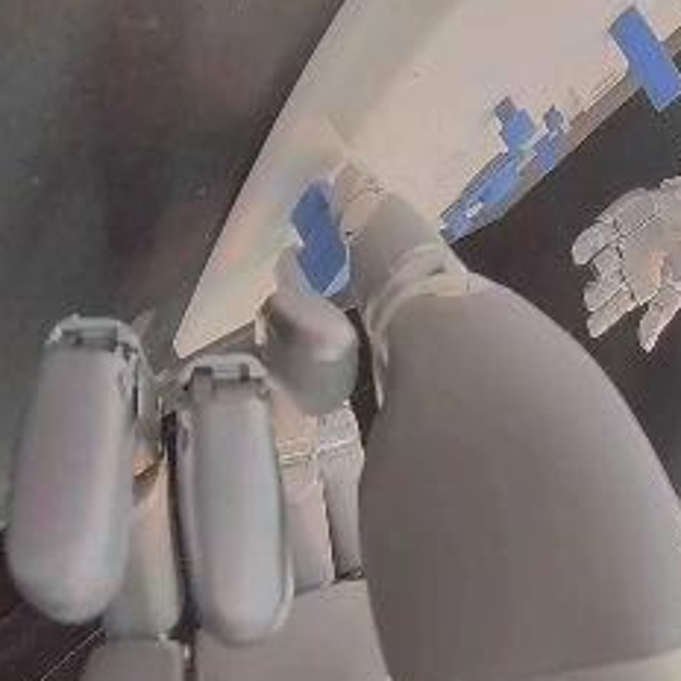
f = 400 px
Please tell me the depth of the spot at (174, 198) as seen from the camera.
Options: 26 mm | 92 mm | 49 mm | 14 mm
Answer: 92 mm
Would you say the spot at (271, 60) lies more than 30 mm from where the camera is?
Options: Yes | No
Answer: Yes
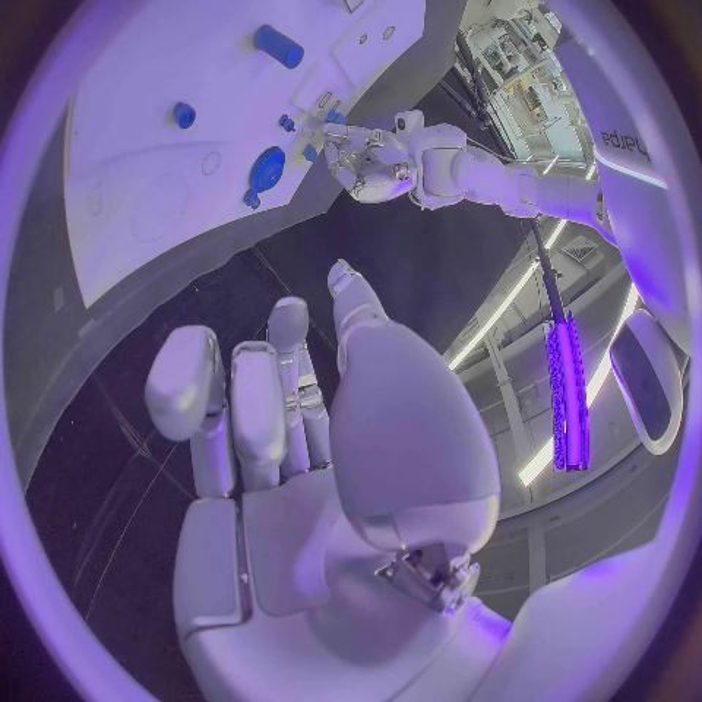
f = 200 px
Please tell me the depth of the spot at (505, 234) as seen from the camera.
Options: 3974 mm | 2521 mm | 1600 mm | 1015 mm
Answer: 1015 mm
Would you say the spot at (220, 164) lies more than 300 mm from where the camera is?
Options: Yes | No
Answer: No
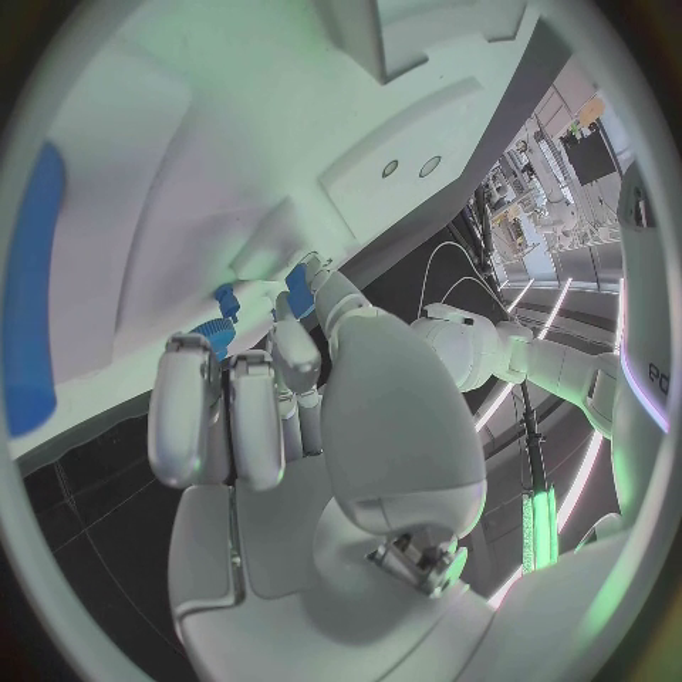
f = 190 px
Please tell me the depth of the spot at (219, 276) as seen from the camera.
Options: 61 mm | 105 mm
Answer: 105 mm
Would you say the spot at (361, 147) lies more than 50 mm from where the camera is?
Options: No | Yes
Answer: Yes
